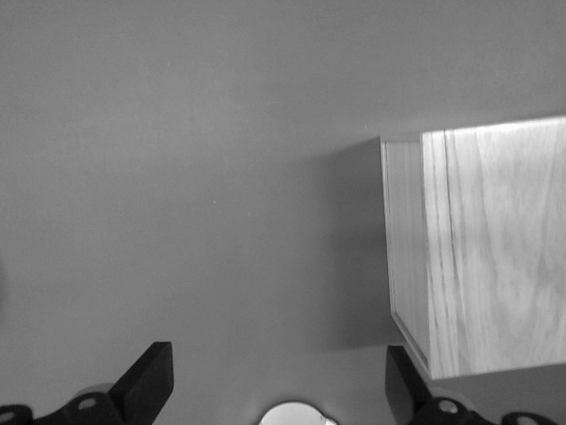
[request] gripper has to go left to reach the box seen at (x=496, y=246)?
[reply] No.
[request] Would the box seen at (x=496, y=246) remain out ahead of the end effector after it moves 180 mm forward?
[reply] Yes.
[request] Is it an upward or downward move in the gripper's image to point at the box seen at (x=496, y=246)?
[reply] Pointing the TCP at the box seen at (x=496, y=246) means moving it in the image up.
